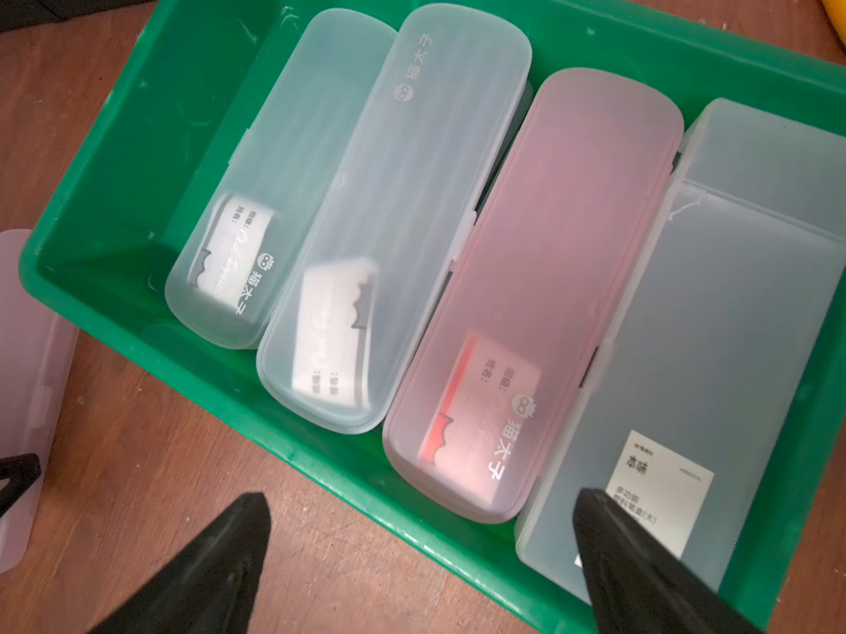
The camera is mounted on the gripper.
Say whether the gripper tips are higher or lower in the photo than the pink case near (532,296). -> Lower
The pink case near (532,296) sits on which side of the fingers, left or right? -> Right
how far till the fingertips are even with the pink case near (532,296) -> 0.096 m
